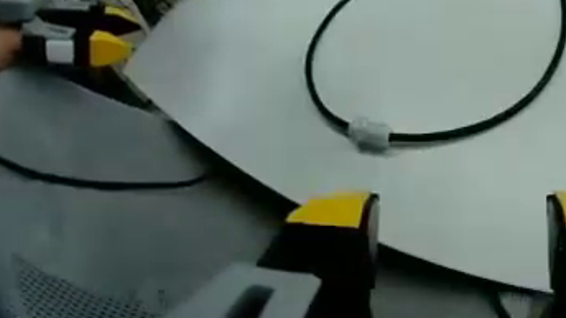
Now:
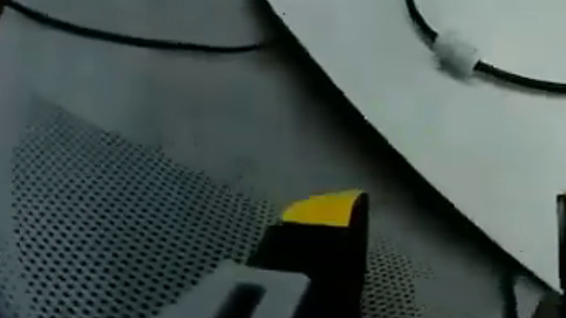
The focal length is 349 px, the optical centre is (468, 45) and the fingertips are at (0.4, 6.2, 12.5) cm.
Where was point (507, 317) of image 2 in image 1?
out of view
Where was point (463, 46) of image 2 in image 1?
[374, 126]
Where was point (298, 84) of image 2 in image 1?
[245, 206]
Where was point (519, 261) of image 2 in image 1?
[497, 282]
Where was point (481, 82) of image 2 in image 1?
[398, 150]
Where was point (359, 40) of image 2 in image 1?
[284, 147]
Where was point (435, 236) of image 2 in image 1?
[412, 288]
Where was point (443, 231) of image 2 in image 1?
[418, 283]
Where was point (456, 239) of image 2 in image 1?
[433, 286]
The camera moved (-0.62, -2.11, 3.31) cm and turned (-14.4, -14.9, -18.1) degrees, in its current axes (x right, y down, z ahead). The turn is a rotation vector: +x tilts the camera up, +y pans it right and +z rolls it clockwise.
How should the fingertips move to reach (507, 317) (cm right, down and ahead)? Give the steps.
Same point in image 1: out of view, so can't triangulate
Depth: about 13.8 cm
Right of the camera: about 2.0 cm
Down from the camera: about 13.9 cm
Offset = (right, down, depth) - fingertips = (2.0, 13.9, 13.8) - (0.4, 6.2, 12.5) = (1.6, 7.7, 1.3) cm
If I closed now, would that point be between the fingertips? no
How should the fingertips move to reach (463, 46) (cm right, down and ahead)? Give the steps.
Same point in image 1: (374, 126)
Lens distortion: small
With the camera's turn undone = (374, 126) rotated by (14.4, 14.9, 18.1) degrees = (461, 19)
Parallax in y = 19 - 46 = -27 px
Pixels from centre = 19 - 45 = -26 px
Depth = (focal length * move down - pixels from centre * move ahead) / parallax = (349 * (-2.11) - (-26) * 3.31) / (-27) = (-736.39 - (-86.06)) / (-27) = -650.33 / (-27) = 24.1 cm
Right of the camera = (x - centre x) * depth / focal length = (463 - 468) * 24.1 / 349 = -0.3 cm
Down from the camera = (y - centre y) * depth / focal length = (46 - 45) * 24.1 / 349 = 0.1 cm
Offset = (right, down, depth) - fingertips = (-0.3, 0.1, 24.1) - (0.4, 6.2, 12.5) = (-0.7, -6.1, 11.6) cm
If I closed now, would that point be between the fingertips? no
